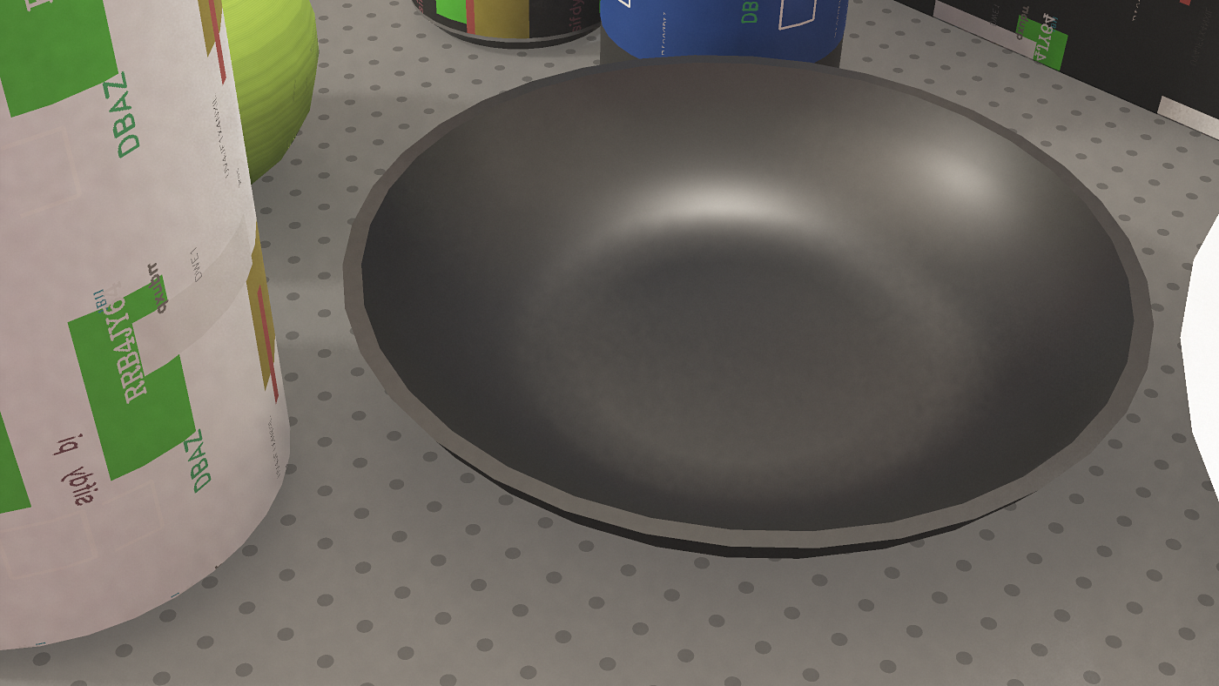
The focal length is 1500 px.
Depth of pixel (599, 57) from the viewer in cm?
The camera is 34.7cm from pixel (599, 57).
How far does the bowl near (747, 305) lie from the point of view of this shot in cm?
Somewhere near 27.1cm.
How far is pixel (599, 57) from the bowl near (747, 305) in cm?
Just about 10.0cm.
